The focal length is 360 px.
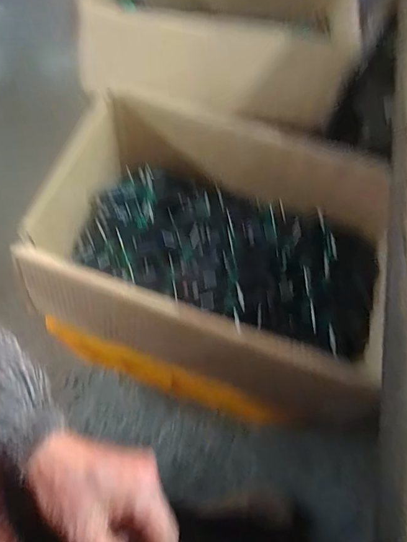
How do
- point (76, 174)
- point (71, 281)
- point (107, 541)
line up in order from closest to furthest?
point (107, 541) → point (71, 281) → point (76, 174)

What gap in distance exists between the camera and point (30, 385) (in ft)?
0.857

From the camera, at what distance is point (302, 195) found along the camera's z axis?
57.5cm

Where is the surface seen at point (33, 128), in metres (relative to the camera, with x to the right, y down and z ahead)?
(-0.562, -0.467, 1.153)

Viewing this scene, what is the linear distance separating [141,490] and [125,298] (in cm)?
19.5

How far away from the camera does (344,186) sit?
52.6 centimetres

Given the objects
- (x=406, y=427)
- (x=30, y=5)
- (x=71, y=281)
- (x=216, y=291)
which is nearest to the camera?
(x=406, y=427)

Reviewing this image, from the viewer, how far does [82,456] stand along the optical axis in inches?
9.51

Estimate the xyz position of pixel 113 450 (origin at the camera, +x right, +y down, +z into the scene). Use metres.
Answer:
(-0.065, 0.128, 0.250)

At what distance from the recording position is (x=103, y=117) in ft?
1.634

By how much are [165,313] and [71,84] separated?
104.3 cm

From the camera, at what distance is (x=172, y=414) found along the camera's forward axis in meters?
0.803

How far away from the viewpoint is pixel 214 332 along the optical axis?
1.276 ft

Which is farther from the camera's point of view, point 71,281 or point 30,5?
point 30,5

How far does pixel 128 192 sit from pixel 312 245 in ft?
0.919

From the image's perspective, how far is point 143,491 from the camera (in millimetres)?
230

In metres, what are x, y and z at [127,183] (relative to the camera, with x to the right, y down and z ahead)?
(-0.116, -0.130, 0.538)

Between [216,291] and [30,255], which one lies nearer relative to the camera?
[30,255]

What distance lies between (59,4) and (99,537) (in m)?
1.870

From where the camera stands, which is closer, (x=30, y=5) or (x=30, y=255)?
(x=30, y=255)

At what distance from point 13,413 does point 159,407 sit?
59.6cm

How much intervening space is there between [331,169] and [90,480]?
0.470m

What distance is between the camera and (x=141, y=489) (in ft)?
0.757
